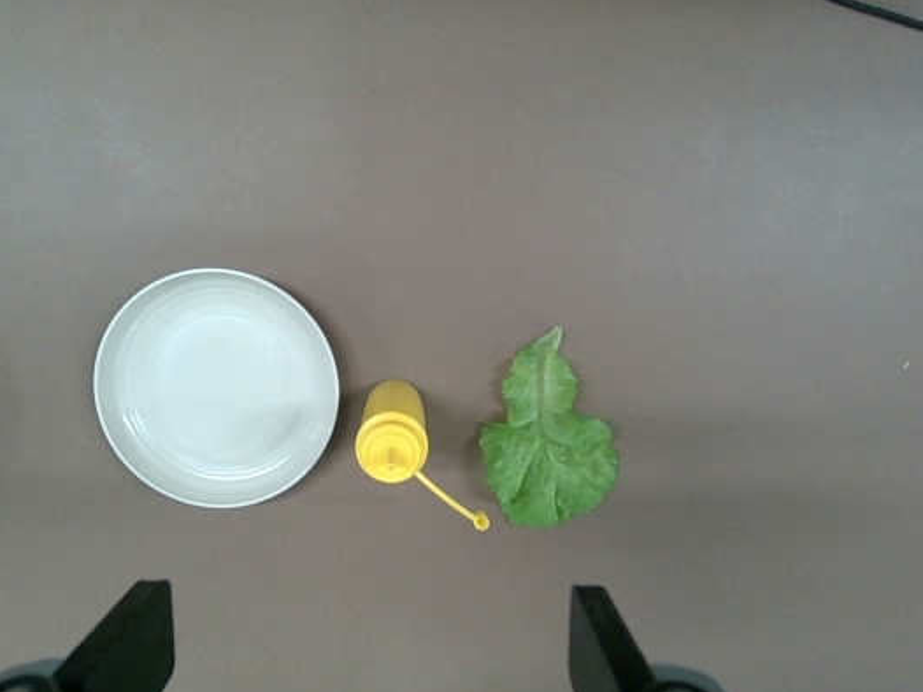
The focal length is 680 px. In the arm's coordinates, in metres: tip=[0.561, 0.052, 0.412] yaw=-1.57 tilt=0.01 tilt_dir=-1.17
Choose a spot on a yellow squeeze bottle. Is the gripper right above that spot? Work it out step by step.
Yellow squeeze bottle: pixel (392, 443)
Where the gripper would land: (397, 370)
Gap right in the picture ≈ -0.002 m
Gap up in the picture ≈ -0.026 m
Picture right, in the arm's axes = (cos(yaw), sin(yaw)) = (cos(-1.57), sin(-1.57)) = (0.001, -1.000)
Picture up, in the arm's axes = (-sin(yaw), cos(yaw)) = (1.000, 0.001)
Move = gap right × picture right + gap up × picture up = -0.002 × (0.001, -1.000) + (-0.026) × (1.000, 0.001) = (-0.026, 0.002) m
New position = tip + move = (0.561, 0.052) + (-0.026, 0.002) = (0.535, 0.054) m
Length of the move = √((-0.026)² + 0.002²) = 0.026 m
Lined up (within 0.02 m)? 0.026 ≥ 0.02, so no
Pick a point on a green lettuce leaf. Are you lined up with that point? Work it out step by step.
Green lettuce leaf: pixel (551, 461)
Where the gripper would land: (397, 370)
Gap right in the picture ≈ 0.130 m
Gap up in the picture ≈ -0.077 m
Picture right, in the arm's axes = (cos(yaw), sin(yaw)) = (cos(-1.57), sin(-1.57)) = (0.001, -1.000)
Picture up, in the arm's axes = (-sin(yaw), cos(yaw)) = (1.000, 0.001)
Move = gap right × picture right + gap up × picture up = 0.130 × (0.001, -1.000) + (-0.077) × (1.000, 0.001) = (-0.077, -0.130) m
New position = tip + move = (0.561, 0.052) + (-0.077, -0.130) = (0.484, -0.078) m
Length of the move = √((-0.077)² + (-0.130)²) = 0.151 m
Lined up (within 0.02 m)? 0.151 ≥ 0.02, so no
